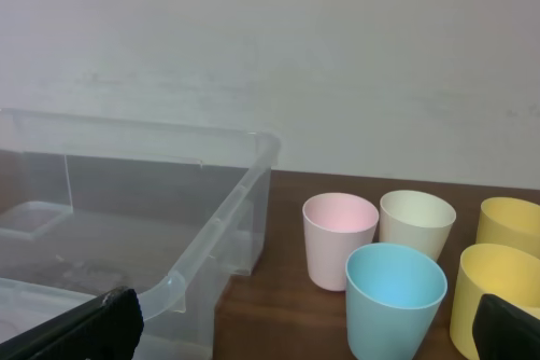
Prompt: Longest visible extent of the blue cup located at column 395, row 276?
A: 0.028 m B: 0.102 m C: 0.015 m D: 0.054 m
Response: B

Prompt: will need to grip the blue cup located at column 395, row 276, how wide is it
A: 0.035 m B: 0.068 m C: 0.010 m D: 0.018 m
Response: B

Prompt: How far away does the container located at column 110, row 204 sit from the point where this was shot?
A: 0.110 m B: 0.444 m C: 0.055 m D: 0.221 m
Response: B

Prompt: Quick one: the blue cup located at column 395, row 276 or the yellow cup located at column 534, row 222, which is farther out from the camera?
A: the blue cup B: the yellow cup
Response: B

